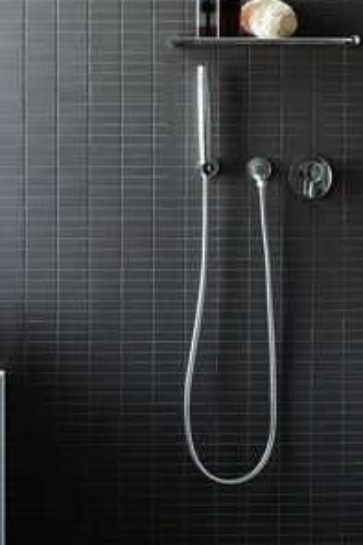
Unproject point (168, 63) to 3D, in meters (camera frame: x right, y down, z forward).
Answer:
(-0.03, -0.56, 3.41)

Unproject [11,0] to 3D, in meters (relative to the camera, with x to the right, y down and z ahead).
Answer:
(-0.45, -0.73, 3.37)

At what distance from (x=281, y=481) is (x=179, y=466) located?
28 cm

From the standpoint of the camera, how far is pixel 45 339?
3.47 meters

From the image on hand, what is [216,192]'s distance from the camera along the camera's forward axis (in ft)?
11.3

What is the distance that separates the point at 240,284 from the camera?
347cm

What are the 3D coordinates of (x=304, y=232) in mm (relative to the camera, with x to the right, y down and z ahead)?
(334, -108, 3468)

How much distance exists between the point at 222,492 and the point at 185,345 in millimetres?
419

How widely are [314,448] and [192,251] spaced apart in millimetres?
635

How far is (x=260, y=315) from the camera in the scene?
137 inches

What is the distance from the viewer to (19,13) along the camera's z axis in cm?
337

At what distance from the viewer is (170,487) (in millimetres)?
3527

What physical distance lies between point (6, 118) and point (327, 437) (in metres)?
1.23

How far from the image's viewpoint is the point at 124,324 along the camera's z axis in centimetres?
346

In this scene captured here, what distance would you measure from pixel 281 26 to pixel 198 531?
4.54ft

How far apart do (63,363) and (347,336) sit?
78cm

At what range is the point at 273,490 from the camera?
11.6 ft

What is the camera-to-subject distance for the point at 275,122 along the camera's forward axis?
11.3 ft
